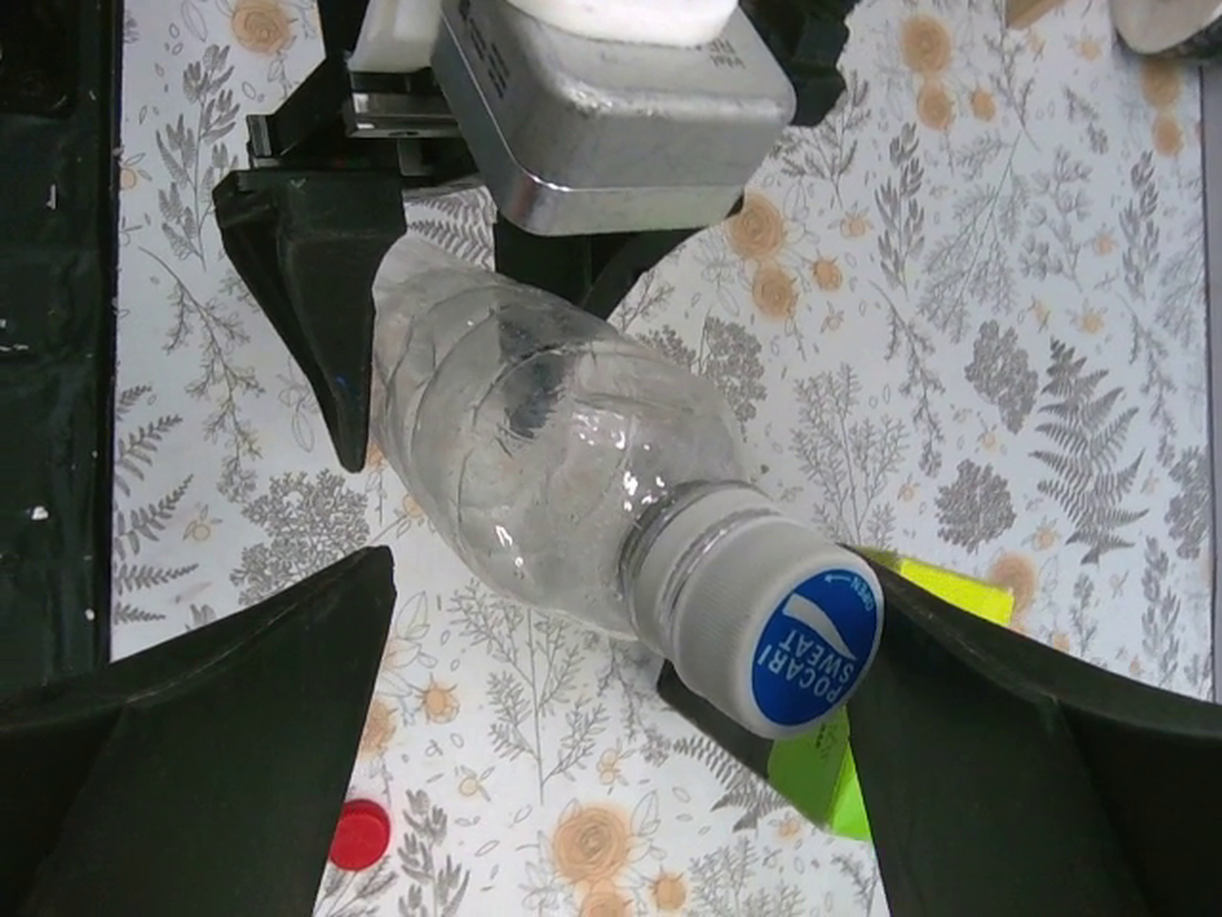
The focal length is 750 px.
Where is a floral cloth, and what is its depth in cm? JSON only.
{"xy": [944, 316], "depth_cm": 48.4}
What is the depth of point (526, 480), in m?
0.14
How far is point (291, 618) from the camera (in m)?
0.10
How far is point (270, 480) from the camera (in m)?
0.37
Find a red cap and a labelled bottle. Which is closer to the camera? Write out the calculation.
Red cap: pixel (363, 831), depth ≈ 36.9 cm
Labelled bottle: pixel (569, 459), depth ≈ 13.1 cm
Depths: 13.1 < 36.9
Closer: labelled bottle
